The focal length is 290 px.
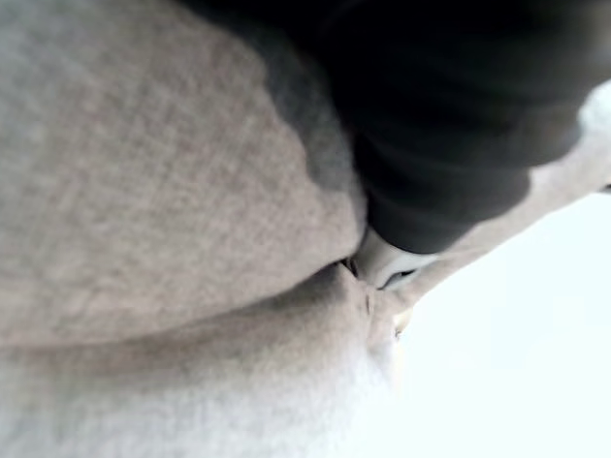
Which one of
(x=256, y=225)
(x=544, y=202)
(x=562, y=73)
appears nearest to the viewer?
(x=562, y=73)

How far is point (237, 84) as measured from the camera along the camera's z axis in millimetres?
51

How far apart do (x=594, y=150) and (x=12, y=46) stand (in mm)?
121

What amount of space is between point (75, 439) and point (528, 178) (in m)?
0.10

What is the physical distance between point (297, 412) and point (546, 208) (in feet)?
0.31

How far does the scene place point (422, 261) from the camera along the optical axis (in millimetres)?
81

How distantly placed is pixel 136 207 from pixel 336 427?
0.07 meters

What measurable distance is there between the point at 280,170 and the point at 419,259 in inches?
1.79

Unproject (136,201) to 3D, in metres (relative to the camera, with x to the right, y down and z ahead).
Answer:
(-0.028, -0.005, 0.050)

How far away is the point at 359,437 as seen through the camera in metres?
0.08

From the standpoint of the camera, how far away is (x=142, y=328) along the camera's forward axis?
0.203 ft

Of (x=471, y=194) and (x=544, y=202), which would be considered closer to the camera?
(x=471, y=194)

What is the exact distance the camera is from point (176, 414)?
58 millimetres

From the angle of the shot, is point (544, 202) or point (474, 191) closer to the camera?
point (474, 191)

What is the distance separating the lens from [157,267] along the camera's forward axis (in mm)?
57

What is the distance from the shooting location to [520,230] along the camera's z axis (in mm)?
95

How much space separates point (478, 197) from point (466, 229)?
12mm

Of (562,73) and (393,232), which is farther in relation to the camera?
(393,232)

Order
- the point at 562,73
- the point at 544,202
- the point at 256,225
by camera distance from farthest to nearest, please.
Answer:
the point at 544,202 → the point at 256,225 → the point at 562,73

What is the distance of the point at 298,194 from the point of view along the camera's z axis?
0.07 m

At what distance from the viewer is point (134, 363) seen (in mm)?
59

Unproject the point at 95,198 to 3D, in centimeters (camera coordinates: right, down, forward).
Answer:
(-3.3, -0.5, 4.7)

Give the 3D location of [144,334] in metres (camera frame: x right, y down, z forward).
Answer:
(-0.034, 0.023, 0.063)
